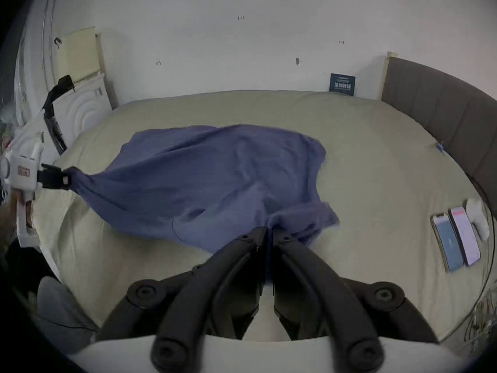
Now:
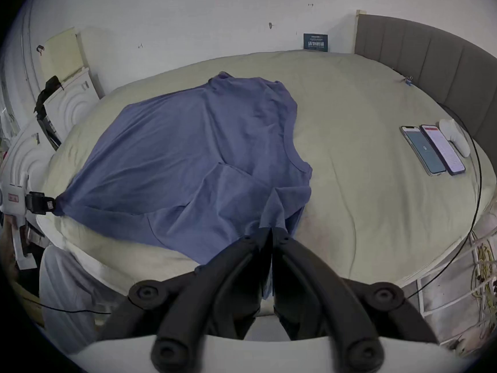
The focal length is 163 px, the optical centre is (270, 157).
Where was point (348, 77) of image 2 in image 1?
[381, 141]
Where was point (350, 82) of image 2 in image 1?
[384, 152]
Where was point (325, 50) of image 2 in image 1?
[351, 93]
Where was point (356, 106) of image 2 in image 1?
[391, 193]
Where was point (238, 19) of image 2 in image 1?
[264, 49]
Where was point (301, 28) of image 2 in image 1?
[329, 67]
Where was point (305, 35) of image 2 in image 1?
[332, 75]
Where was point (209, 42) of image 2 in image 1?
[231, 71]
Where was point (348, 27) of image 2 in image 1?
[377, 69]
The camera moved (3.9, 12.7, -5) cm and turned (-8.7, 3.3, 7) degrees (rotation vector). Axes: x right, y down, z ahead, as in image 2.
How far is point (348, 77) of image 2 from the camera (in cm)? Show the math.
Match in image 1: (381, 141)
Lens distortion: too large to triangulate
Estimated depth ~ 49.4 cm
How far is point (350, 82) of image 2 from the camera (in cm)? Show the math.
Match in image 1: (384, 152)
Lens distortion: too large to triangulate
Estimated depth ~ 45.8 cm
